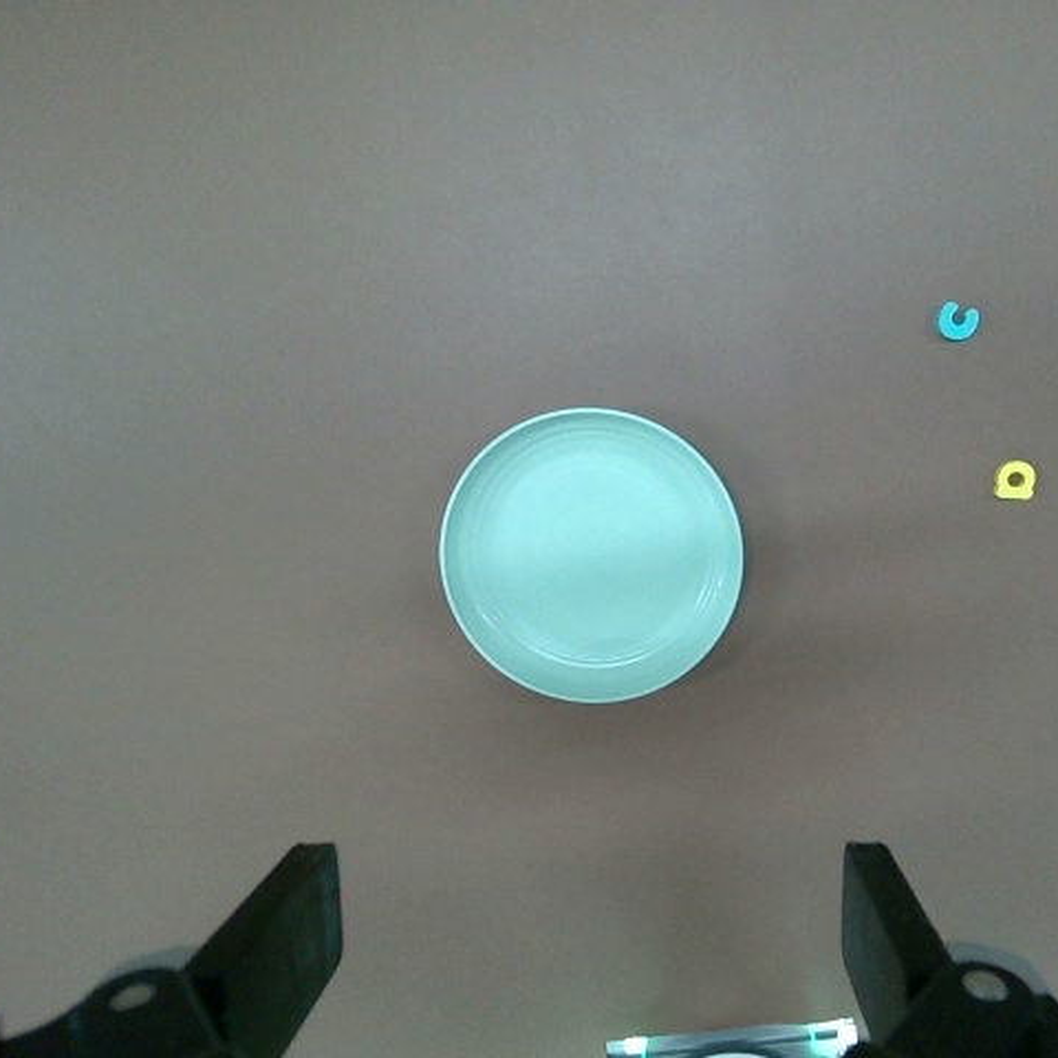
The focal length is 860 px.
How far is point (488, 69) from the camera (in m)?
0.521
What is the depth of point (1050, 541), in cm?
57.3
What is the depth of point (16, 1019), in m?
0.674
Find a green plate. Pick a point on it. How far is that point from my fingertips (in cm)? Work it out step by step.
Where the fingertips would meet: pixel (594, 861), depth ≈ 16.4 cm
Green plate: pixel (594, 556), depth ≈ 57.8 cm
Ahead = object depth - fingertip depth = 57.8 - 16.4 = 41.4 cm
Right of the fingertips ≈ -2.6 cm
Down from the fingertips ≈ -5.0 cm
Total distance = √(ahead² + right² + down²) = √(41.4² + (-2.6)² + (-5.0)²) = 41.8 cm
